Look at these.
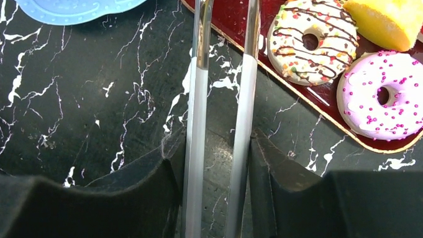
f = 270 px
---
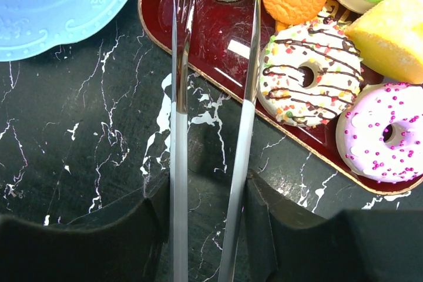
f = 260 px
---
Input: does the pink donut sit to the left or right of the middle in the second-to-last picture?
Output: Right
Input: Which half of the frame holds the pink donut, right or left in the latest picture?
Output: Right
